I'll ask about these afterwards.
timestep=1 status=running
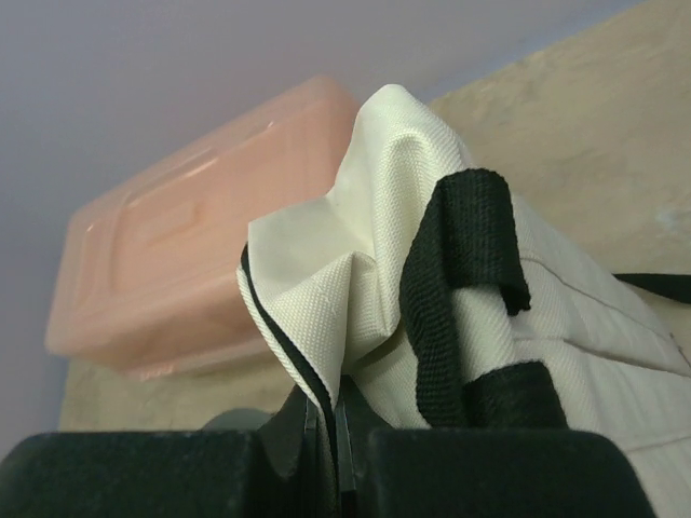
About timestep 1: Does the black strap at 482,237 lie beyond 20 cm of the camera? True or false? False
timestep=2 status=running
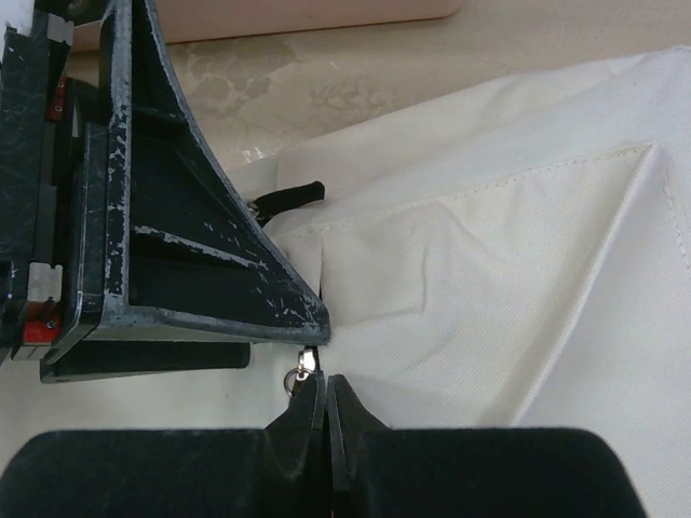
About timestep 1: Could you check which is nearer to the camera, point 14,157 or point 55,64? point 55,64
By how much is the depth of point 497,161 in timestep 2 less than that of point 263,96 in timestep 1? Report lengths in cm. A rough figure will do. 42
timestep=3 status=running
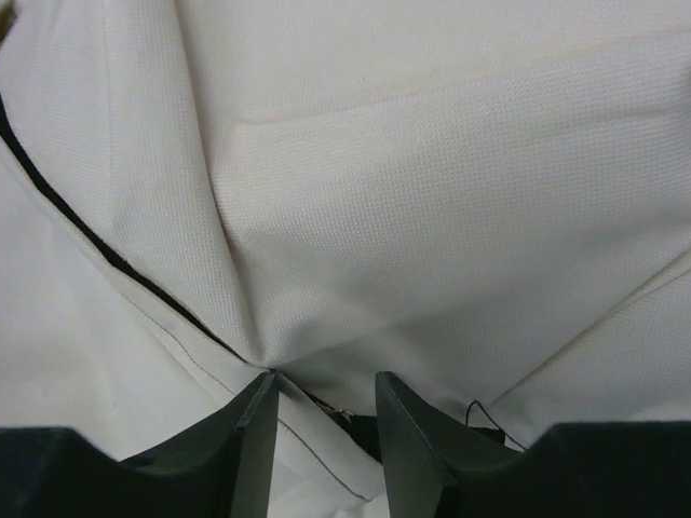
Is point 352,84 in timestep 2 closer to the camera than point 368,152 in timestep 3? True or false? False
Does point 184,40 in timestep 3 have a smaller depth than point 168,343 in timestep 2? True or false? True
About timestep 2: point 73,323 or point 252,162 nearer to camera point 73,323
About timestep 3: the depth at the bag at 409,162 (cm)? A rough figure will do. 11
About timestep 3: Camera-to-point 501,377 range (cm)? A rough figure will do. 15
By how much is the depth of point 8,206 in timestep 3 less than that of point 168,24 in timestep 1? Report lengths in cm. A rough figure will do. 29
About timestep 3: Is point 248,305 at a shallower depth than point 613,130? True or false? False
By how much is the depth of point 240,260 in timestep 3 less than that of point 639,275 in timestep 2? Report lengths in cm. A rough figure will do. 4
